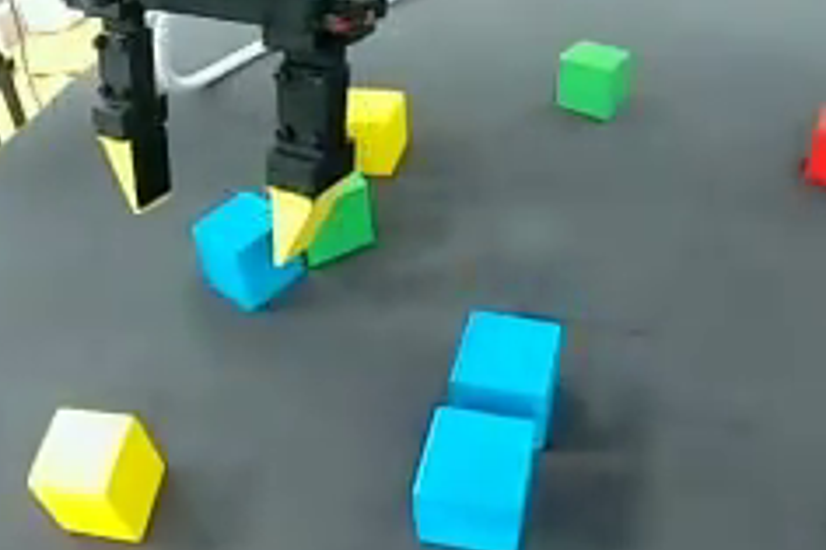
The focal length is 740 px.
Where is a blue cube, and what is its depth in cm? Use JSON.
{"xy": [477, 460], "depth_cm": 20.1}
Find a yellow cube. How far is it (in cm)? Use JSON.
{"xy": [96, 471], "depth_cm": 19.1}
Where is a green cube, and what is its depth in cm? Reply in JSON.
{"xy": [596, 68], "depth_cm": 36.0}
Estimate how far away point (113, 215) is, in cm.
32.0
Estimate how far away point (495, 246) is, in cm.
30.6
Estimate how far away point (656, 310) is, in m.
0.284
